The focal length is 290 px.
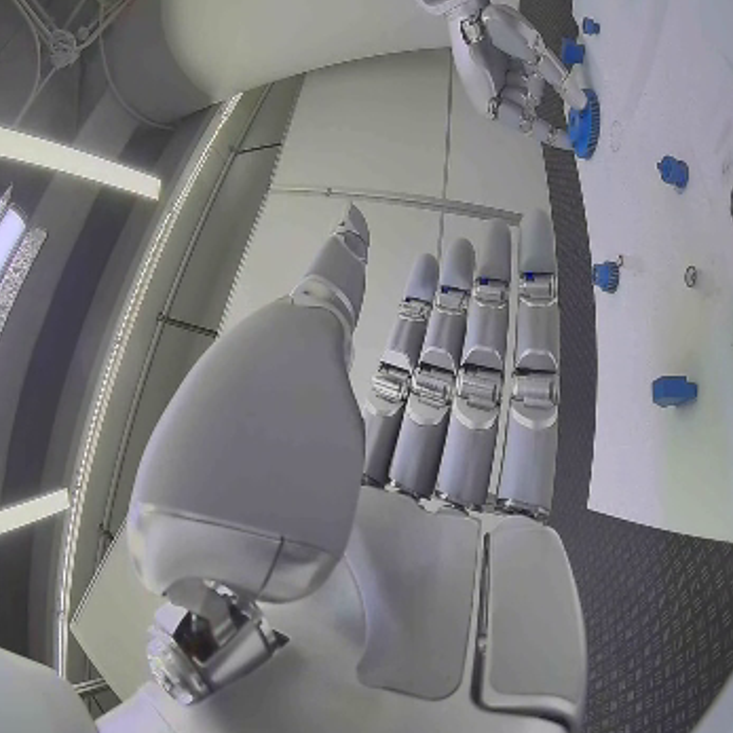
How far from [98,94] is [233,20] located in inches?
45.85

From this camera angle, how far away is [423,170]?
1075 mm

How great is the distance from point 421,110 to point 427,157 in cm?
25.1

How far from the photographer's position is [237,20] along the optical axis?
0.863m

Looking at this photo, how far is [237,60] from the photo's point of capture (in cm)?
106.4

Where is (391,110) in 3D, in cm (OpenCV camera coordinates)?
(15.1, -98.5, 115.4)

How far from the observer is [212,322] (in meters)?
1.541

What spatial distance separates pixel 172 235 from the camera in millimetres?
1477

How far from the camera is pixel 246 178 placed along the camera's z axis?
1.682m

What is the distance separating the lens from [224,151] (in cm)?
168.9

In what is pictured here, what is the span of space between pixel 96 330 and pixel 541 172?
7.928 ft

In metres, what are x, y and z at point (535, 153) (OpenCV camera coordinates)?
(0.759, -0.703, 0.980)

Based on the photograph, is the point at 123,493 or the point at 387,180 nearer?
the point at 387,180

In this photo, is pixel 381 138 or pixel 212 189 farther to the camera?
pixel 212 189

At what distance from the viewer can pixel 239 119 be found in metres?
1.718

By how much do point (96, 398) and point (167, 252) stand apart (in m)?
0.867

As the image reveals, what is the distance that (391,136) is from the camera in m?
1.130

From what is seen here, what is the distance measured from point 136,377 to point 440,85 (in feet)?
7.399

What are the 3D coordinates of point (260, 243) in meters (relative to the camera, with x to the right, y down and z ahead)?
(-0.481, -0.446, 1.184)

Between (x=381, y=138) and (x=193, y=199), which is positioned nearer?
(x=381, y=138)

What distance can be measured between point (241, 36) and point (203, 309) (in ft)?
4.281
